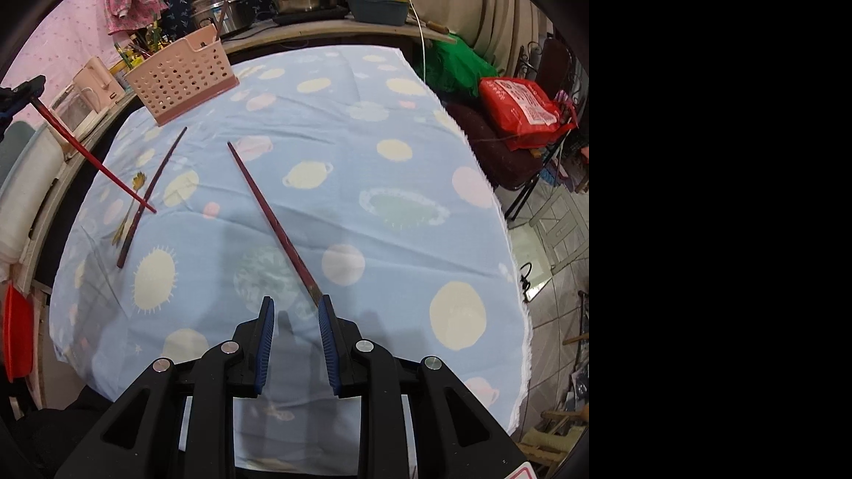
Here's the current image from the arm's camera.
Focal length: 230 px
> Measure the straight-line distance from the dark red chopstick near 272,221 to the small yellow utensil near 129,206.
23.2 cm
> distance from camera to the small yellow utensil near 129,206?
25.5 cm
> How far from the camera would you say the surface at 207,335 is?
15.3 cm
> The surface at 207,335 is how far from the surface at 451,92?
101.7 cm
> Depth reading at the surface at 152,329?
16.5 cm
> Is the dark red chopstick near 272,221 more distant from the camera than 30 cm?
no
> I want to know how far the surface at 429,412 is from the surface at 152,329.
20.7 cm
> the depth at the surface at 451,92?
56.3 cm
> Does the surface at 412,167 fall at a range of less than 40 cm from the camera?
yes
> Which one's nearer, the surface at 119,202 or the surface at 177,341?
the surface at 177,341
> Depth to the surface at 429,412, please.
4.7 cm
